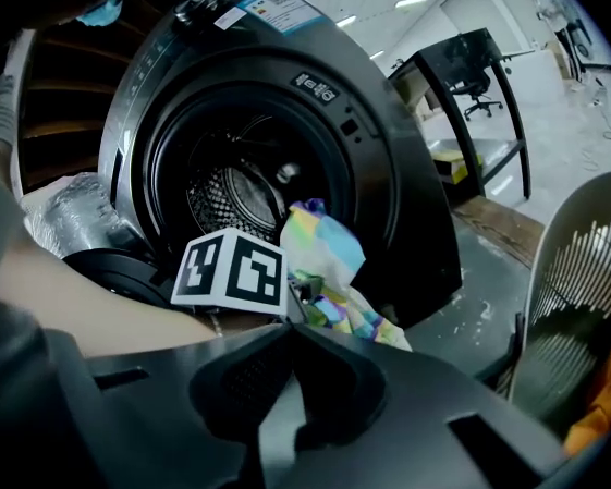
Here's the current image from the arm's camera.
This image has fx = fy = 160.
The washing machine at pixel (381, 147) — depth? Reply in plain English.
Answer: Seen from the camera, the washing machine at pixel (381, 147) lies at a depth of 18.5 centimeters.
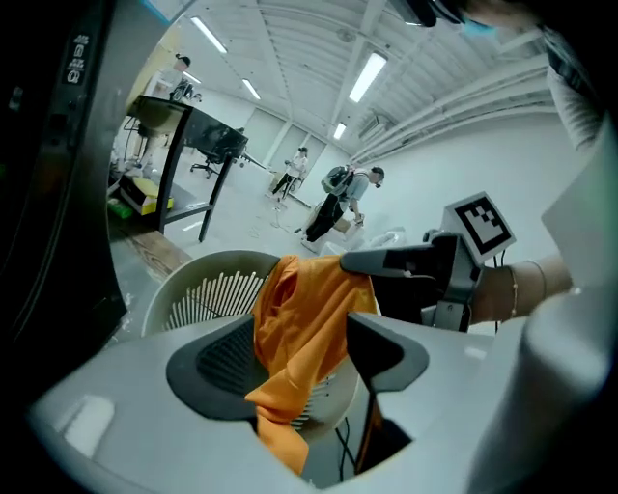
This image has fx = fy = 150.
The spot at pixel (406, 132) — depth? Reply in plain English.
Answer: Seen from the camera, the spot at pixel (406, 132) lies at a depth of 192.4 centimeters.
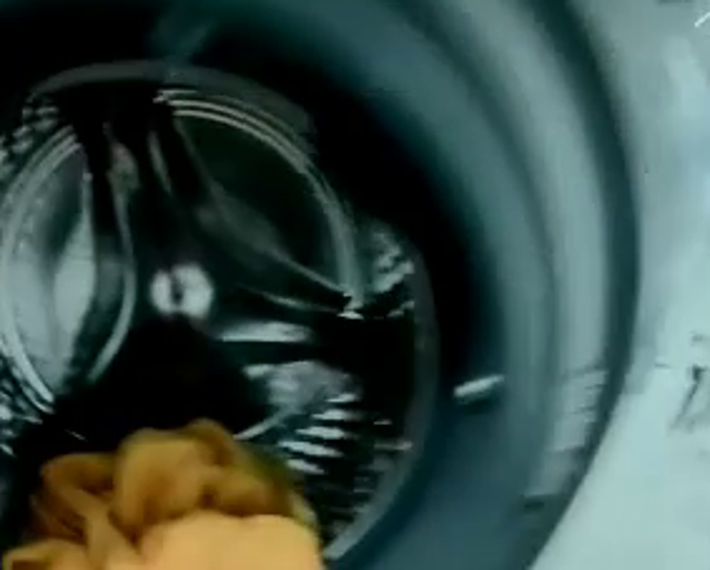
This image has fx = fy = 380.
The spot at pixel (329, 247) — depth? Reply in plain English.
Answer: Seen from the camera, the spot at pixel (329, 247) lies at a depth of 57.8 centimeters.
